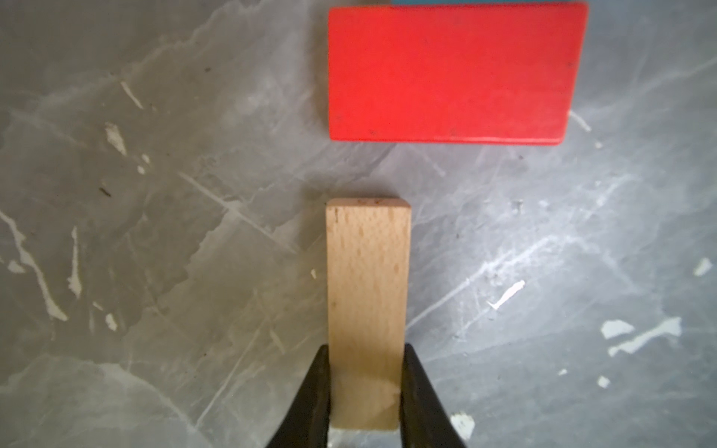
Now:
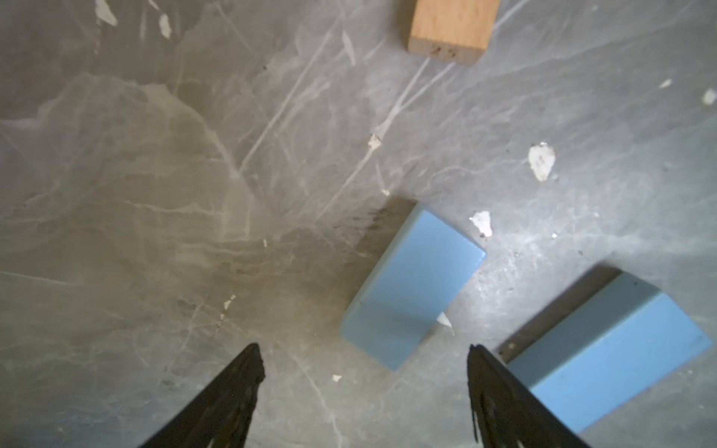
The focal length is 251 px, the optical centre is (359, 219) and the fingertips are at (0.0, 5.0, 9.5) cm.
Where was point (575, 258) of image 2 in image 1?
out of view
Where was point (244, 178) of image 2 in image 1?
[200, 432]
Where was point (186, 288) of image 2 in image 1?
out of view
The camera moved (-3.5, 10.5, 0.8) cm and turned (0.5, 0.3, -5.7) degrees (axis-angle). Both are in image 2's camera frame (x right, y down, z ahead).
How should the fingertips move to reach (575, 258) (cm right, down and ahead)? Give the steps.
Match in image 1: out of view, so can't triangulate
Depth ≈ 10.1 cm
Right of the camera = (x - centre x) · depth / focal length = (575 - 359) · 10.1 / 251 = 8.7 cm
Down from the camera = (y - centre y) · depth / focal length = (258 - 219) · 10.1 / 251 = 1.6 cm
Offset = (right, down, depth) - fingertips = (8.7, 1.6, 10.1) - (0.0, 5.0, 9.5) = (8.7, -3.4, 0.6) cm
Is that point where the fingertips would close? no
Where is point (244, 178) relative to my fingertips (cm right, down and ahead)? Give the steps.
Match in image 1: (200, 432)
Lens distortion: small
With the camera's turn undone = (200, 432) rotated by (-0.5, -0.3, 5.7) degrees = (176, 419)
Disparity in y = 419 - 178 = 241 px
Pixels from centre = 419 - 219 = 200 px
Depth = (focal length · move down - pixels from centre · move ahead) / disparity = (251 · 10.5 - 200 · 0.8) / 241 = (2635.5 - 160) / 241 = 2475.5 / 241 = 10.3 cm
Right of the camera = (x - centre x) · depth / focal length = (244 - 359) · 10.3 / 251 = -4.7 cm
Down from the camera = (y - centre y) · depth / focal length = (178 - 219) · 10.3 / 251 = -1.7 cm
Offset = (right, down, depth) - fingertips = (-4.7, -1.7, 10.3) - (0.0, 5.0, 9.5) = (-4.7, -6.7, 0.8) cm
Is that point where the fingertips would close? no
